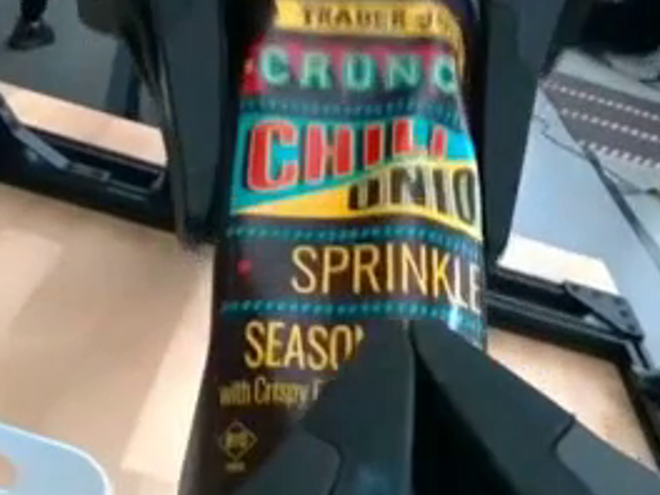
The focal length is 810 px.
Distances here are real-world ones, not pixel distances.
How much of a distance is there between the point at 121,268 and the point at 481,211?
1.526 feet

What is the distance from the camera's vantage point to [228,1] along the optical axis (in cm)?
15.3

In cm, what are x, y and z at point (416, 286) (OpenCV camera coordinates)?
(1.3, 0.6, 12.4)

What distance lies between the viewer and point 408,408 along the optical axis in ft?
0.26

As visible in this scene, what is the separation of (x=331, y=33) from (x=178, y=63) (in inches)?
1.08

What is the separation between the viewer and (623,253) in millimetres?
3204

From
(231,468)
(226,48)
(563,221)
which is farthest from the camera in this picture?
(563,221)

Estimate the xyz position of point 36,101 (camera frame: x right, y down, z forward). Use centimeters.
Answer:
(-28.4, -14.2, 78.0)

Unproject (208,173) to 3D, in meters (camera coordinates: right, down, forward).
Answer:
(-0.021, -0.013, 0.139)

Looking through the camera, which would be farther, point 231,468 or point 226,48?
point 226,48

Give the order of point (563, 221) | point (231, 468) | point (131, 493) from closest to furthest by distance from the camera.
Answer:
point (231, 468)
point (131, 493)
point (563, 221)

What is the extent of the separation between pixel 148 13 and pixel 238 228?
51 mm

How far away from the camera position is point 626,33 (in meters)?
0.21

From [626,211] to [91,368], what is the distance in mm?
3503

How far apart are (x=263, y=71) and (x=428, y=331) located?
2.34 inches

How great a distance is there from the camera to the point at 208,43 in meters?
0.14

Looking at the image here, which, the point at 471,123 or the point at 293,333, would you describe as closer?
the point at 293,333

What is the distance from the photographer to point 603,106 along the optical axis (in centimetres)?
501.6

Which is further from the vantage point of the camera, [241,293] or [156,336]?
[156,336]

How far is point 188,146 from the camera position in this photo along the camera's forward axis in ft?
0.46

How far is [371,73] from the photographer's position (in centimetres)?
13.9

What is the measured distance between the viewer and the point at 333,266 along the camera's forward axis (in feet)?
0.41
